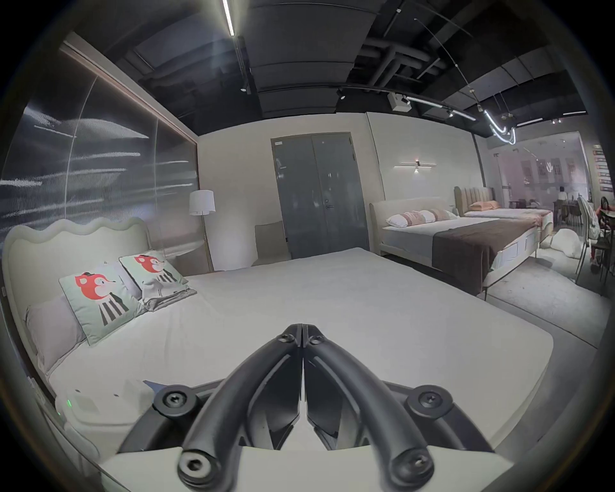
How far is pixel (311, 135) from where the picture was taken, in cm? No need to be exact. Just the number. 282
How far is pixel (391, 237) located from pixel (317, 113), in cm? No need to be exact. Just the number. 254
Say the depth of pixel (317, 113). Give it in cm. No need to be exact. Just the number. 274
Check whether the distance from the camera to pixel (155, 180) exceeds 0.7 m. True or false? True
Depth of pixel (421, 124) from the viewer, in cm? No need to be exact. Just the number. 292
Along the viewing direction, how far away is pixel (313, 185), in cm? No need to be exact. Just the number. 295
